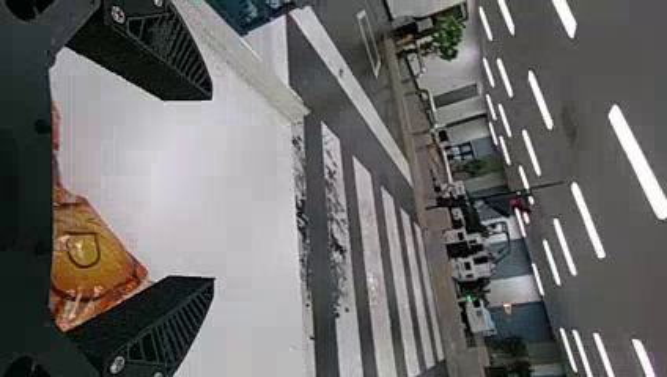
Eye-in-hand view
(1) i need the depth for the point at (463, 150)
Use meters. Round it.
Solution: It's roughly 15.48m from the lens.
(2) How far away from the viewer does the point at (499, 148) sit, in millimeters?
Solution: About 14169mm from the camera.
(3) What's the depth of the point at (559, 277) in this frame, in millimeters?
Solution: I'd estimate 8988mm.
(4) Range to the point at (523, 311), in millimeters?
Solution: About 13190mm from the camera.
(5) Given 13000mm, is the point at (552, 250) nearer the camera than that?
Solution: yes
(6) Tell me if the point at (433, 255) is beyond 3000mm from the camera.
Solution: yes
